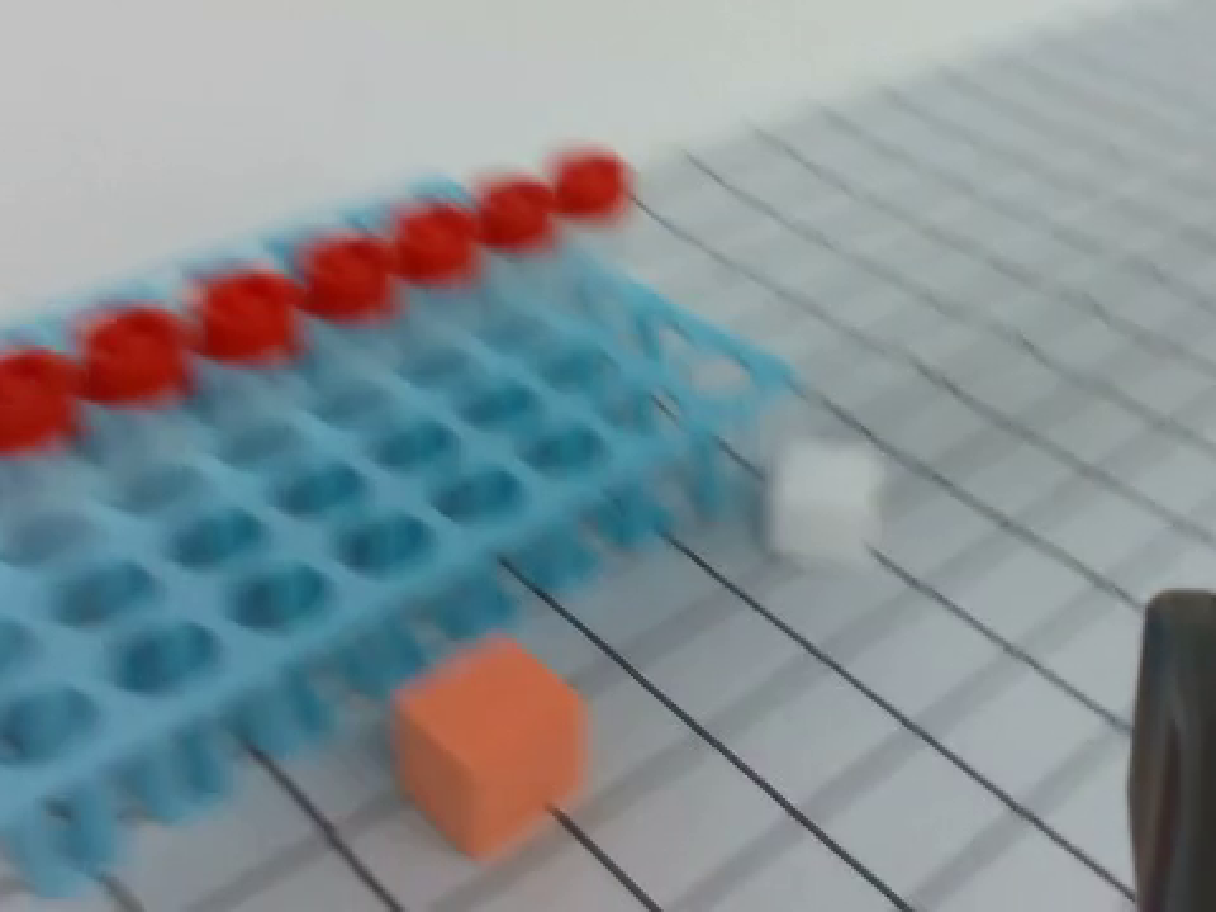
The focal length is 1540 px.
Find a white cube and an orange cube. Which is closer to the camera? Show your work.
White cube: at (824, 497), depth ≈ 51.6 cm
Orange cube: at (487, 741), depth ≈ 39.6 cm
Comparison: 39.6 < 51.6
Closer to the camera: orange cube
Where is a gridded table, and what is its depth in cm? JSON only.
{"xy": [1090, 333], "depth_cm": 68.5}
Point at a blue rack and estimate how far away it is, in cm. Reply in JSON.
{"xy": [333, 507], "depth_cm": 46.9}
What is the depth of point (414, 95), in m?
0.69
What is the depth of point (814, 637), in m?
0.49
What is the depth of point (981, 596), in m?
0.52
